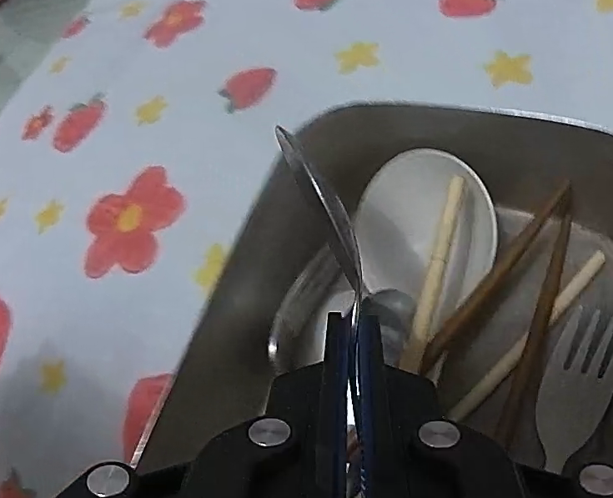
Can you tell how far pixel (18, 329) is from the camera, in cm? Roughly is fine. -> 26 centimeters
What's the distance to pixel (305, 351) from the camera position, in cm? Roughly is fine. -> 18 centimeters
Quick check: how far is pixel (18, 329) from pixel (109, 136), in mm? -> 137 millimeters
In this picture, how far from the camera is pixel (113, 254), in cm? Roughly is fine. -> 26 centimeters
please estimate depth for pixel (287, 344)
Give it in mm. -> 177 millimeters
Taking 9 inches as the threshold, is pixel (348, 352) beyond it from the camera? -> No
